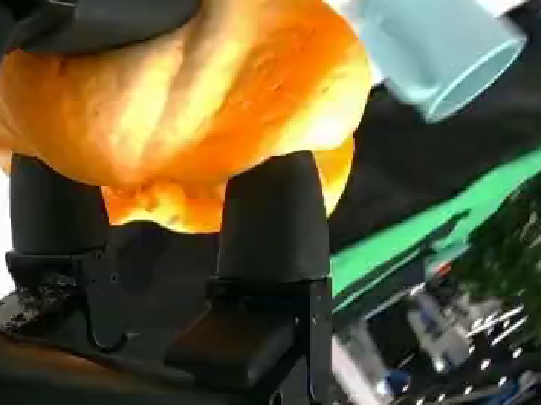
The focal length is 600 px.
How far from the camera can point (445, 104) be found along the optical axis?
1.445 ft

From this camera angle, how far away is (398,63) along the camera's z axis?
0.42 m

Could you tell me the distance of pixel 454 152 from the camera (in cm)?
92.3

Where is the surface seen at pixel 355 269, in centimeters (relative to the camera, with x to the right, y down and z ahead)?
(13.4, 10.8, 95.5)

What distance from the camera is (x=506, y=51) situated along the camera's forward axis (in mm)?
427

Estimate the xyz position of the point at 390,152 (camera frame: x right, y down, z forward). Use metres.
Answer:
(0.177, -0.073, 0.906)

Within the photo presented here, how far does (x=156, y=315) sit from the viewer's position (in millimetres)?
837

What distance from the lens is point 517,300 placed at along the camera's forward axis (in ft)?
14.76

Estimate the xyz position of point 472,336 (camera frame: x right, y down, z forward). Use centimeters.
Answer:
(160.6, 107.4, 475.5)

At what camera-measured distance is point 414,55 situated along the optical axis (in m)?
0.41

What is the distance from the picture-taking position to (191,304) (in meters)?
0.85

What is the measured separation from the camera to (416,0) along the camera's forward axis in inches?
16.48

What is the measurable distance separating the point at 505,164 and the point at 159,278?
1.837 ft
